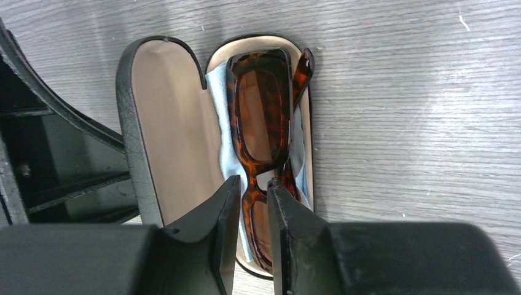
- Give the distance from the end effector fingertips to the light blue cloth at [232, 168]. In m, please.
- Roughly 0.014 m.
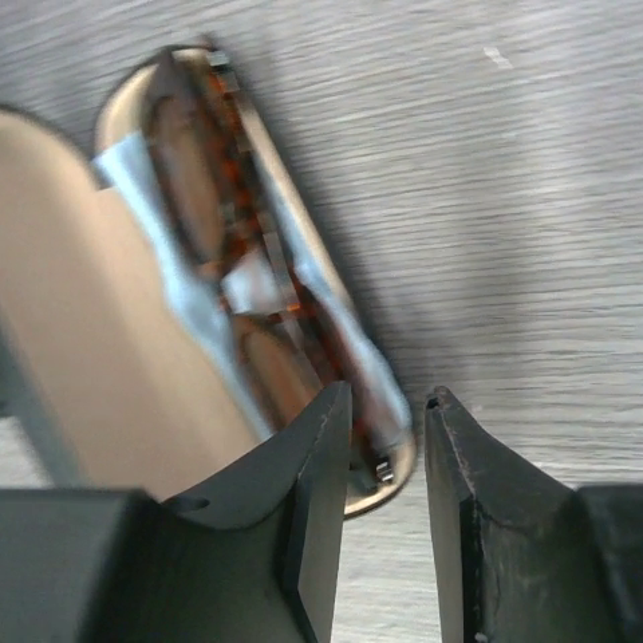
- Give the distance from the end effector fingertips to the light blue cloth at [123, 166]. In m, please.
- Roughly 0.109 m.
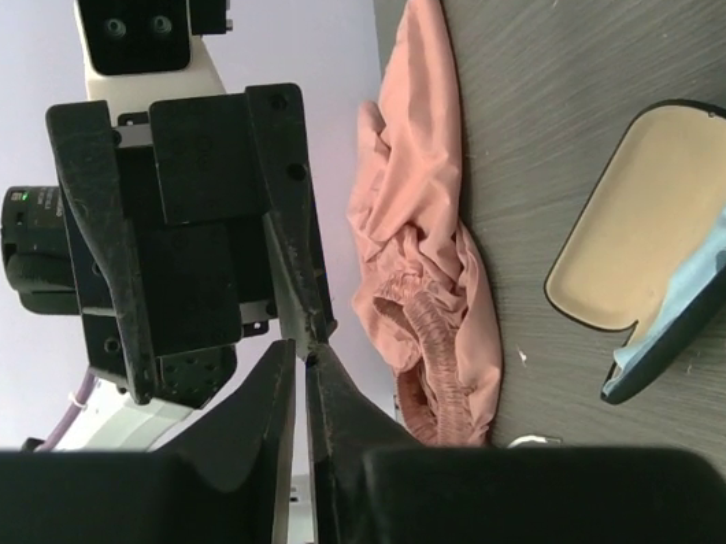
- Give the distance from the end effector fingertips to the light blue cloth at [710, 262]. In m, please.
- Roughly 0.228 m.
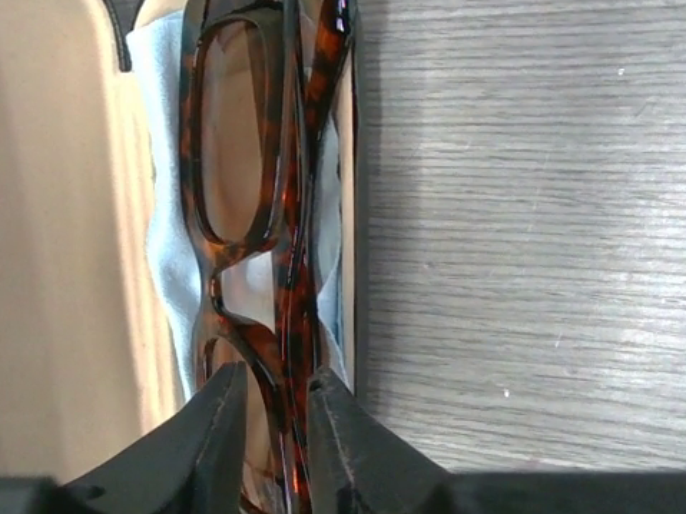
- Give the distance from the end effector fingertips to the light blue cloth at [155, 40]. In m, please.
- Roughly 0.086 m.
